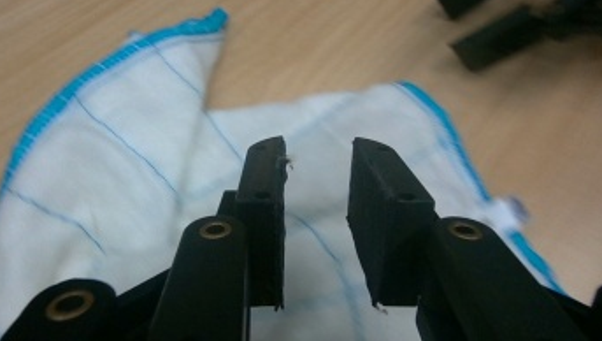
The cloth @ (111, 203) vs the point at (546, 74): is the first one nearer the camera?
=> yes
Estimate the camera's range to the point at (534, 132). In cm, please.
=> about 20.1 cm
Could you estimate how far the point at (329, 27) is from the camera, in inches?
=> about 9.7 in
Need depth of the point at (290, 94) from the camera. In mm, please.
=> about 217 mm
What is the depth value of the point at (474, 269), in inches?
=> about 2.5 in
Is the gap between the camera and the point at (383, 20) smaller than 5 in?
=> no
